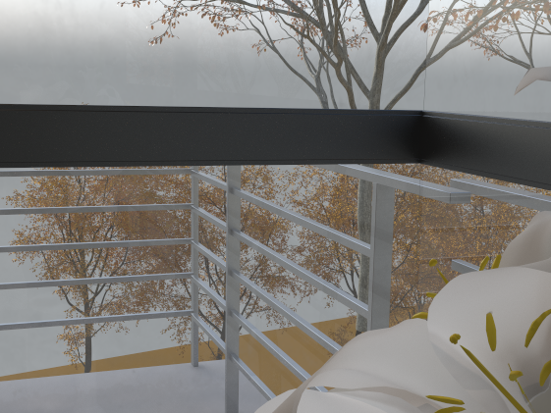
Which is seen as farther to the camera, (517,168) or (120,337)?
(120,337)

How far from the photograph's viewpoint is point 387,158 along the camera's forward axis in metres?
1.52

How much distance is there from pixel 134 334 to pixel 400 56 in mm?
1830

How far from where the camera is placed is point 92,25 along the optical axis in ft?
12.6

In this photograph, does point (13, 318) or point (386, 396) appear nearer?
point (386, 396)

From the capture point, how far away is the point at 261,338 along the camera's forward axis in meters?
7.03

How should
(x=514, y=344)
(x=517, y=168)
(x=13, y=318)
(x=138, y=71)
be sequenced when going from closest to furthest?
(x=514, y=344), (x=517, y=168), (x=13, y=318), (x=138, y=71)

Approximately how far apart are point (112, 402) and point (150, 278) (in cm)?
108

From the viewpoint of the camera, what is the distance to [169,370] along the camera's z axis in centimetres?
746

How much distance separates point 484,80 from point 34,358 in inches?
88.7

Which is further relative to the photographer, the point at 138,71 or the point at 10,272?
the point at 138,71

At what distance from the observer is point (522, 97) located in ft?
12.1

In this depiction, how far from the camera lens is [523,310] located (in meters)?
0.31

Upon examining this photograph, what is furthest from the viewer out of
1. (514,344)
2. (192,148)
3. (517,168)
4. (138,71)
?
(138,71)

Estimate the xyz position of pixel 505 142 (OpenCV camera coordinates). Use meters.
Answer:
(0.34, -0.10, 1.29)

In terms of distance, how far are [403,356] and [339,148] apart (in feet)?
3.87

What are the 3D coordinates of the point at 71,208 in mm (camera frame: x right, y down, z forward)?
(-1640, 19, 7130)

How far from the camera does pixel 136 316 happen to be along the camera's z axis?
718 centimetres

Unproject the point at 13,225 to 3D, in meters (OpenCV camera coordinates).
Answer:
(-1.10, 0.08, 3.72)

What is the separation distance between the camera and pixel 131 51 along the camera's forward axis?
12.7 ft

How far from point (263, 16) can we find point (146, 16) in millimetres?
562

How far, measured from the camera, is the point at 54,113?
1.33 metres

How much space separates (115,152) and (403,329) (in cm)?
110
